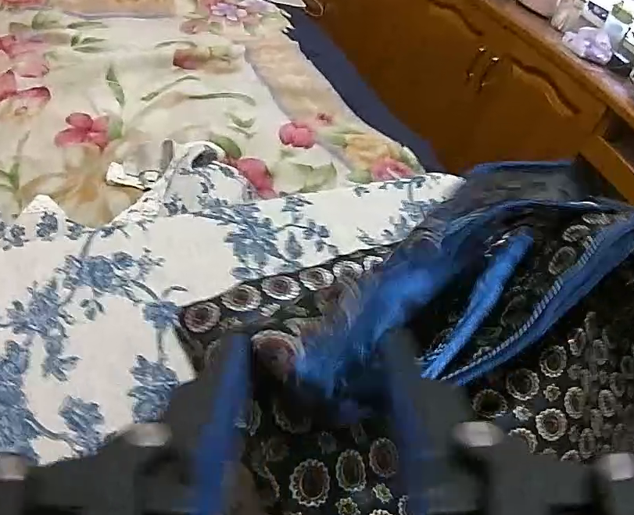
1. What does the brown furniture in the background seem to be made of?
Wood
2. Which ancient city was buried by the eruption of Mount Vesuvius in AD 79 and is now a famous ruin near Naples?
Pompeii
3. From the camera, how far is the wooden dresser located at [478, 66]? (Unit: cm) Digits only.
126.0
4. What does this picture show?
A gripper is over a dark patterned cloth with blue edging, beside white fabric with blue flowers and a floral bedspread, with a brown cabinet behind.
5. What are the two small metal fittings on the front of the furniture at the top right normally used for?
Pulling the doors open
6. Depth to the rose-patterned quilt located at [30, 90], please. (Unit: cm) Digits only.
68.3
